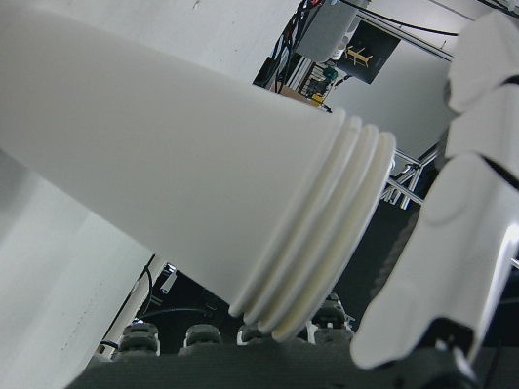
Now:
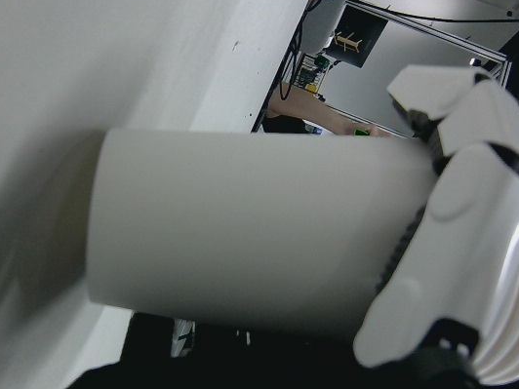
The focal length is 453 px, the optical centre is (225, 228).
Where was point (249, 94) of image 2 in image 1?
[224, 69]
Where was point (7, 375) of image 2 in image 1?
out of view
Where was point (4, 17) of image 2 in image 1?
out of view
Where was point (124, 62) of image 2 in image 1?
out of view
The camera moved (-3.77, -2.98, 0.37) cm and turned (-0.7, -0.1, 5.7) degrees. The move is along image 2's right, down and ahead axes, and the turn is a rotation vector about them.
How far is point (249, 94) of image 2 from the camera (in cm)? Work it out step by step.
Match in image 1: (224, 69)
Lens distortion: small
Corrected for the turn = (224, 69) rotated by (0.7, 0.1, -5.7) degrees = (209, 64)
Disparity in x = 209 − 249 = -40 px
Pixels from centre = 209 − 225 = -16 px
Depth = (focal length × move right − pixels from centre × move ahead) ÷ disparity = (453 × (-3.77) − (-16) × 0.37) ÷ (-40) = (-1707.81 − (-5.92)) ÷ (-40) = -1701.89 ÷ (-40) = 42.5 cm
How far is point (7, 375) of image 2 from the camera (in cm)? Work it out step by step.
Match in image 1: out of view, so can't triangulate
Estimated depth ≈ 14.5 cm
